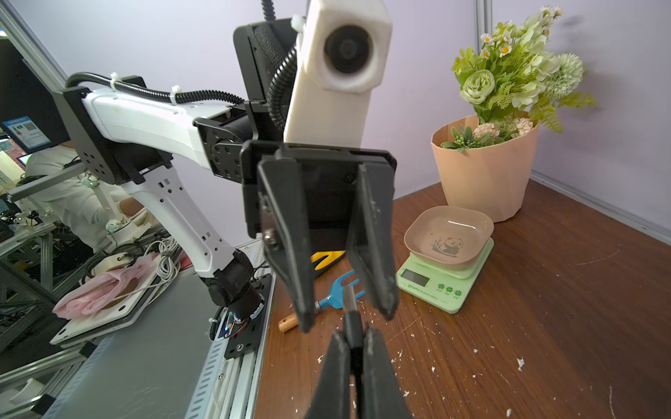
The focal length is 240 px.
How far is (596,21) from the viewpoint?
0.38 meters

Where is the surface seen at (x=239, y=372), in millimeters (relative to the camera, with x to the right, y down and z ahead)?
(-181, 288, 460)

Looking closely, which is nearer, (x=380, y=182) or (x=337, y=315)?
(x=380, y=182)

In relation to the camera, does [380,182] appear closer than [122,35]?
Yes

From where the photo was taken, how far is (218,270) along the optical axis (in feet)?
1.57

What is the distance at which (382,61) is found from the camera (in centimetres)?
11.9

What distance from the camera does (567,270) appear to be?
0.37 meters

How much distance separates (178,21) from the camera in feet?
1.83

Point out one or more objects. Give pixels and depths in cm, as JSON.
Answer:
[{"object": "ribbed peach pot", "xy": [487, 173], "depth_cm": 43.5}]

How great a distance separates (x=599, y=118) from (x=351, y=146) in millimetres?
560

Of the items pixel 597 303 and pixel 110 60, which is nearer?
pixel 597 303

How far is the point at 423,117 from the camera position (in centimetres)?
69.3

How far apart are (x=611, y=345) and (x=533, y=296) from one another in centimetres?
9.3

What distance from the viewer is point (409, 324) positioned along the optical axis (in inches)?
15.67

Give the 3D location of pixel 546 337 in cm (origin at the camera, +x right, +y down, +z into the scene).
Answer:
(29.1, 16.5, 31.0)

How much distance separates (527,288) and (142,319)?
934mm

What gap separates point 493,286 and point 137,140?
0.56 m

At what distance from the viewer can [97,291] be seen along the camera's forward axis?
0.71m
